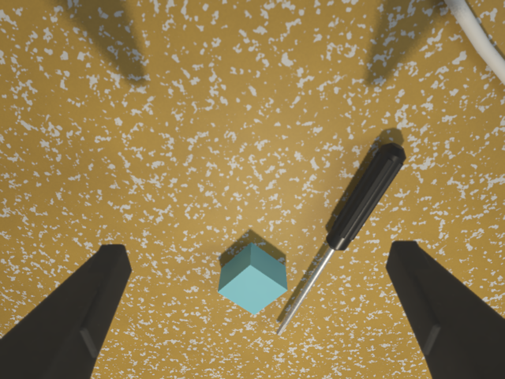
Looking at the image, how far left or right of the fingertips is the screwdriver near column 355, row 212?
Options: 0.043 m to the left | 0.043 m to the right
0.043 m to the right
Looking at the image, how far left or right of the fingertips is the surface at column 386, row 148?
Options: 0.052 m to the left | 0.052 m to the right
0.052 m to the right
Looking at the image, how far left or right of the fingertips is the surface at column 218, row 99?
0.015 m to the left.
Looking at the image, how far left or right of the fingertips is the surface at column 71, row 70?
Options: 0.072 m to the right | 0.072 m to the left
0.072 m to the left
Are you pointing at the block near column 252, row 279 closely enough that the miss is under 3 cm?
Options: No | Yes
No
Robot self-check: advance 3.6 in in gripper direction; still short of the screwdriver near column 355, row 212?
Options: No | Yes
No
